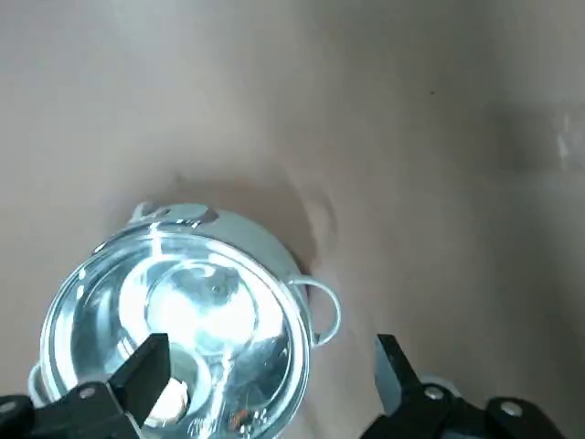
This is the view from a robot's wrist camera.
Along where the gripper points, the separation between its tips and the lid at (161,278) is 24.2 cm.
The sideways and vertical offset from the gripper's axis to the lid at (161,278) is 14.8 cm left and 4.2 cm down.
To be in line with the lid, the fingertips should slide 14.8 cm left.
